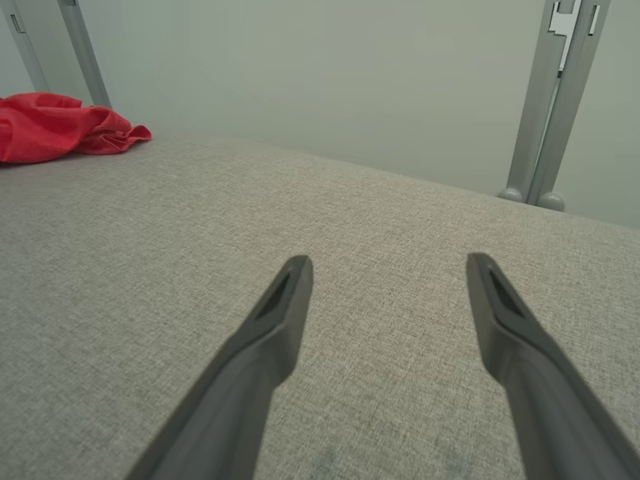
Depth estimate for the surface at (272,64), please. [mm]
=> 654 millimetres
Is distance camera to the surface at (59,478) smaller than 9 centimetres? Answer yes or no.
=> no
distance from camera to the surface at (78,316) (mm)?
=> 207 millimetres
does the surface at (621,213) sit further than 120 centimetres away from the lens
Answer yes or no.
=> no
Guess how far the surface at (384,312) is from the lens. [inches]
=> 7.5 inches
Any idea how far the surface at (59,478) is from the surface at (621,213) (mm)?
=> 636 millimetres
